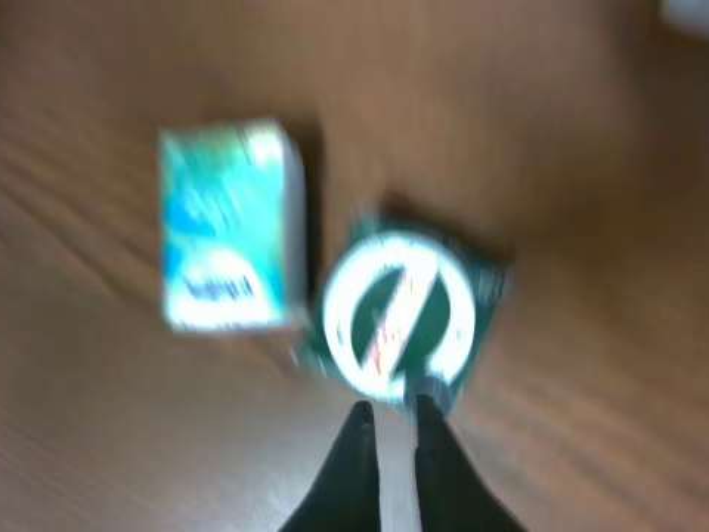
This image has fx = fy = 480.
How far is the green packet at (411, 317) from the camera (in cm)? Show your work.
True span ≈ 6.2 cm
Endpoints: (327, 280), (479, 347)
Span in the image = √((479 − 327)² + (347 − 280)²) = 166 px
Distance = focal length × true span ÷ span in the image = 480 × 6.2 ÷ 166 = 17.9 cm
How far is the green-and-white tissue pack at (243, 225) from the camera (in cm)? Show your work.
True span ≈ 5.6 cm
Endpoints: (163, 227), (305, 225)
Span in the image = √((305 − 163)² + (227 − 225)²) = 142 px
Distance = focal length × true span ÷ span in the image = 480 × 5.6 ÷ 142 = 18.9 cm
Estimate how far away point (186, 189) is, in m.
0.190
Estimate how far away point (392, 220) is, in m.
0.206
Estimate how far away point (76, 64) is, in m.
0.236
